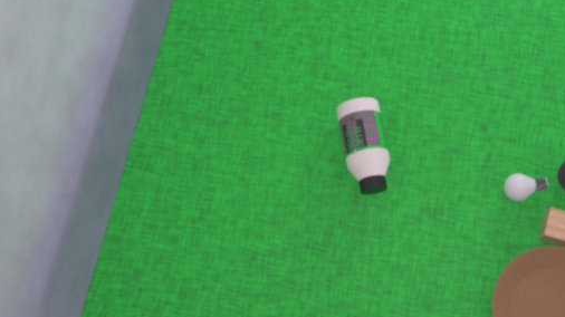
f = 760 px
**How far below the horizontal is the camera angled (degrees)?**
72

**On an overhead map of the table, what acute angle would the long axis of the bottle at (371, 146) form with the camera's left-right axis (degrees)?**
81

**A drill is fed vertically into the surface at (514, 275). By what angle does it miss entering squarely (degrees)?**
31

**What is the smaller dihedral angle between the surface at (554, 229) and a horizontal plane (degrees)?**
0

